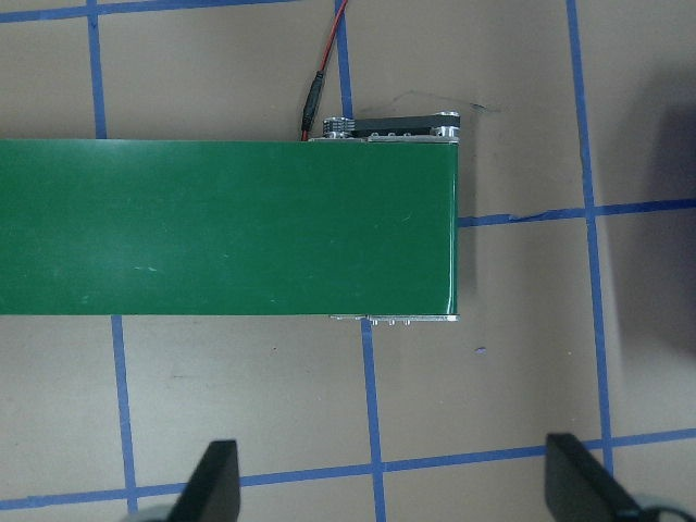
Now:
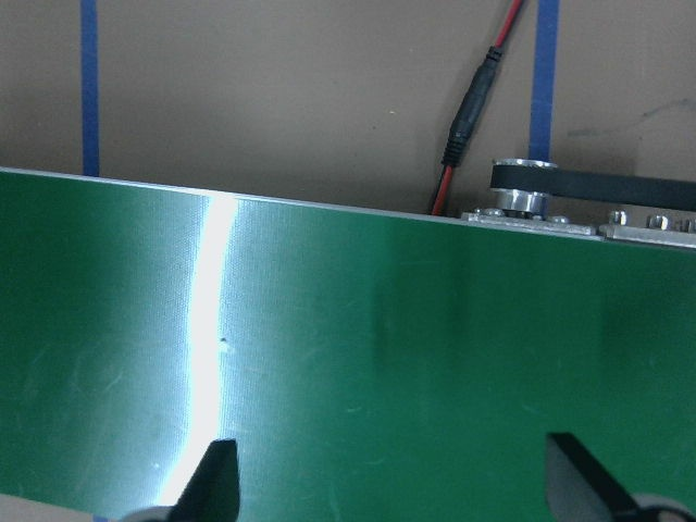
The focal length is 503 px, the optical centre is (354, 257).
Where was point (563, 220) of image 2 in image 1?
[352, 138]
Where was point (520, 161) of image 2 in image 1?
[334, 118]
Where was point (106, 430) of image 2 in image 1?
[141, 271]
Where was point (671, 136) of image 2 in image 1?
[408, 107]
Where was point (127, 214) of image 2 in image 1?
[146, 157]
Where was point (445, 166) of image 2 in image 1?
[303, 131]
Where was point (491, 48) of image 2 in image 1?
[317, 72]
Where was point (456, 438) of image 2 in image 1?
[320, 242]
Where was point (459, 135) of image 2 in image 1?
[307, 114]
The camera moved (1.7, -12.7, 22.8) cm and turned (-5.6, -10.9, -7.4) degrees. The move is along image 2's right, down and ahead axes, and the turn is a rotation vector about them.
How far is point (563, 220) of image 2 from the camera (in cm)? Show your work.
In image 1: (352, 138)
Lens distortion: small
With the camera's turn undone = (352, 138) rotated by (5.6, 10.9, 7.4) degrees = (470, 89)
Parallax in y = 89 - 220 = -131 px
Pixels from centre = 89 - 257 = -168 px
Depth = (focal length * move down - pixels from centre * move ahead) / parallax = (503 * (-12.7) - (-168) * 22.8) / (-131) = (-6388.1 - (-3830.4)) / (-131) = -2557.7 / (-131) = 19.5 cm
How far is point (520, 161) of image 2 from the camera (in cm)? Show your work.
In image 1: (334, 118)
Lens distortion: small
With the camera's turn undone = (334, 118) rotated by (5.6, 10.9, 7.4) degrees = (453, 66)
Parallax in y = 66 - 161 = -95 px
Pixels from centre = 66 - 257 = -191 px
Depth = (focal length * move down - pixels from centre * move ahead) / parallax = (503 * (-12.7) - (-191) * 22.8) / (-95) = (-6388.1 - (-4354.8)) / (-95) = -2033.3 / (-95) = 21.4 cm
